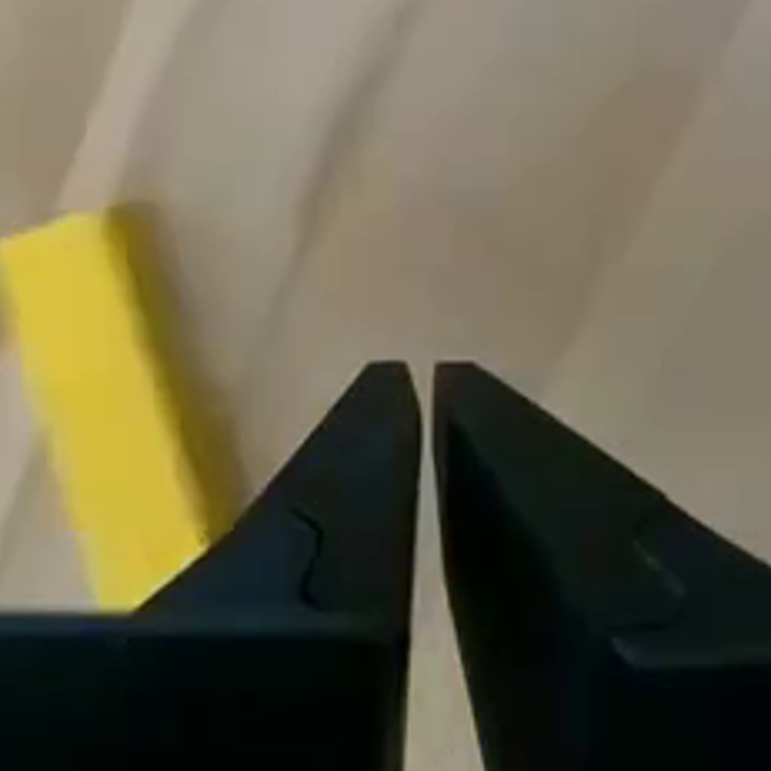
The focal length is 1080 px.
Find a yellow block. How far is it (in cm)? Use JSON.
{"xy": [101, 408], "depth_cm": 18.9}
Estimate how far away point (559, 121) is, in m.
0.173
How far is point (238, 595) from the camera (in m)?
0.061
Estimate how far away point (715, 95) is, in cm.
16.6
